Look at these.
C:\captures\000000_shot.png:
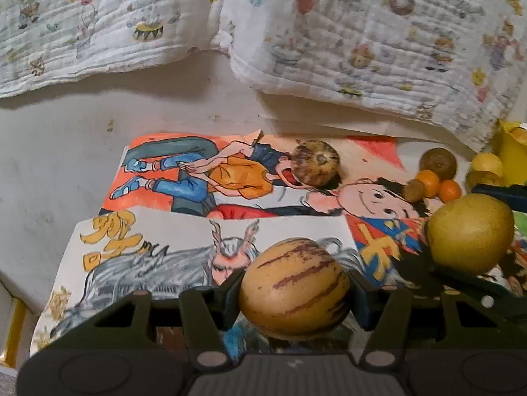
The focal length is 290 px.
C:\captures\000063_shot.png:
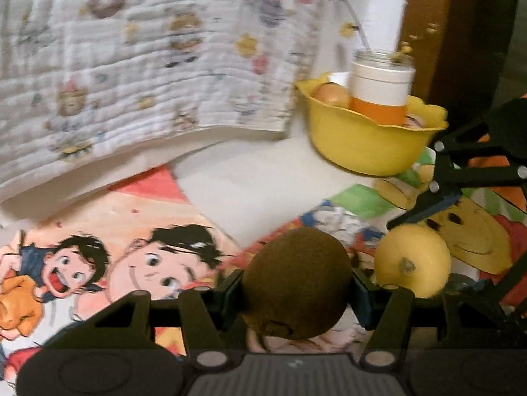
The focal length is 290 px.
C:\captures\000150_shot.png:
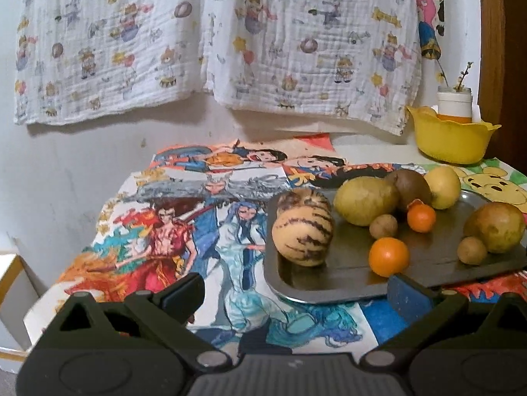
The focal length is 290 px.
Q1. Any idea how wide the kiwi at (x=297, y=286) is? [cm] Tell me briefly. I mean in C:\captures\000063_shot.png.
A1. Somewhere near 5.2 cm.

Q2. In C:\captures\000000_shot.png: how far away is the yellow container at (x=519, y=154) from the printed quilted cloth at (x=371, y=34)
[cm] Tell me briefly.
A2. It's about 28.9 cm.

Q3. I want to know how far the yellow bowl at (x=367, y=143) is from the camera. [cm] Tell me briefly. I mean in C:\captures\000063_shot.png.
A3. Somewhere near 33.4 cm.

